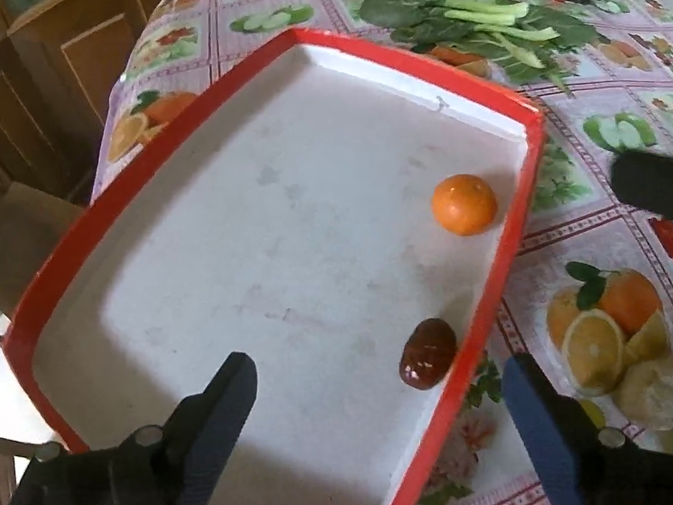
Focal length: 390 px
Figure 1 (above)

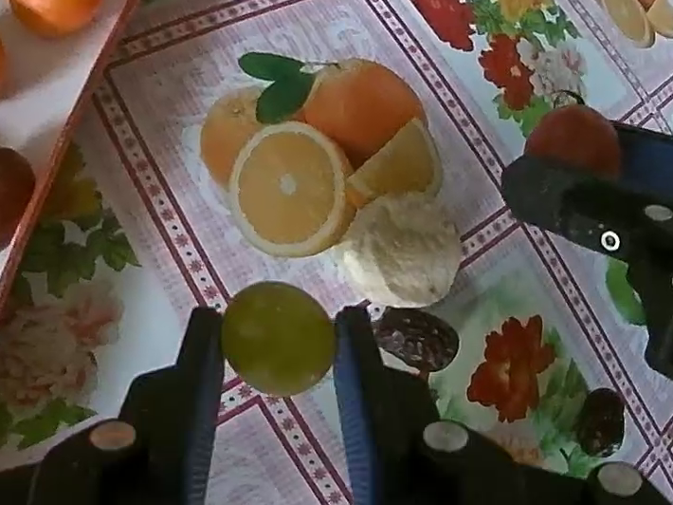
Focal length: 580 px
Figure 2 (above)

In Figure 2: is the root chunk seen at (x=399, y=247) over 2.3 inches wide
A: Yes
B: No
B
